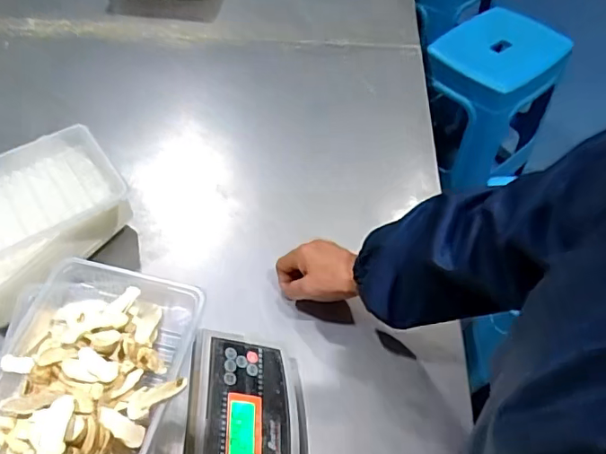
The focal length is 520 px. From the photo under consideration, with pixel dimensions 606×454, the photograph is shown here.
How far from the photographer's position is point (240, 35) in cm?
93.9

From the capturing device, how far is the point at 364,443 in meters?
0.530

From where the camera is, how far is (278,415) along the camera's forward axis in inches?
19.65

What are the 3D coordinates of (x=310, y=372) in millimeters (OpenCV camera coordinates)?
(7, 158, 571)

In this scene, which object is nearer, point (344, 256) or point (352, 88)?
point (344, 256)

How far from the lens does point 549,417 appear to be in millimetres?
237

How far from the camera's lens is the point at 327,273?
0.555 m

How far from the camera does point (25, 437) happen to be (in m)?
0.380

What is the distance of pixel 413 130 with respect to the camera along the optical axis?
0.895 metres

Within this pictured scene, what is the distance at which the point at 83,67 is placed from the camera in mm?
849

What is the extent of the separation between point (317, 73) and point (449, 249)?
1.731 feet

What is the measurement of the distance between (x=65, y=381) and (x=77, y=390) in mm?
12

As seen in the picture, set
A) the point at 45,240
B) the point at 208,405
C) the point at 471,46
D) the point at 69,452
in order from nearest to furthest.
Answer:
the point at 69,452 → the point at 208,405 → the point at 45,240 → the point at 471,46

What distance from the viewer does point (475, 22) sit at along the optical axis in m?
1.412

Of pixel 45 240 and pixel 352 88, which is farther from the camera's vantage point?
pixel 352 88

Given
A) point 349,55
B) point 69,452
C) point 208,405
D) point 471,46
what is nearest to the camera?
point 69,452

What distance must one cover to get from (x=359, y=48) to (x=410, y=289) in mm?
558

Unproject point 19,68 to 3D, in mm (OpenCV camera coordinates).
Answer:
(-480, -269, 857)

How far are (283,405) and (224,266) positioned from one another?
0.681 ft

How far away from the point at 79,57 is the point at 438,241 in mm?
689

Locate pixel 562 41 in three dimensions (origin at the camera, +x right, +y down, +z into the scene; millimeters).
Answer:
(668, -479, 1408)

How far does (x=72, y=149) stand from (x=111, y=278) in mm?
234

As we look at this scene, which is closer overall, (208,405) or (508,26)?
(208,405)
